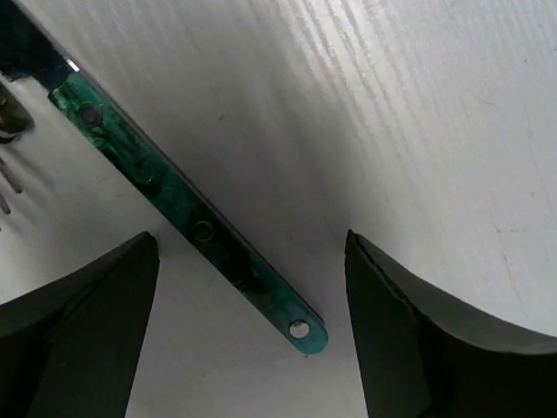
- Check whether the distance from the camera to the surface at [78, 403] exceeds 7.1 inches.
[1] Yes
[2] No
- 2
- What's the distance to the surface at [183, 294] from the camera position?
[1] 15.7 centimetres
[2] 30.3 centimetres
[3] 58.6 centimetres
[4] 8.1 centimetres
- 1
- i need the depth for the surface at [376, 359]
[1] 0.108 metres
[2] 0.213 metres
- 1
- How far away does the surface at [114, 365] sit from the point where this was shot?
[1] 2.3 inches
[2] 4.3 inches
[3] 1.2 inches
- 2
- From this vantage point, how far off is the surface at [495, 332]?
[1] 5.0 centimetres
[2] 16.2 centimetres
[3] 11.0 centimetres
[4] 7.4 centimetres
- 4
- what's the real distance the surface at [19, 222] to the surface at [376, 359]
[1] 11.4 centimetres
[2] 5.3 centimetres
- 1
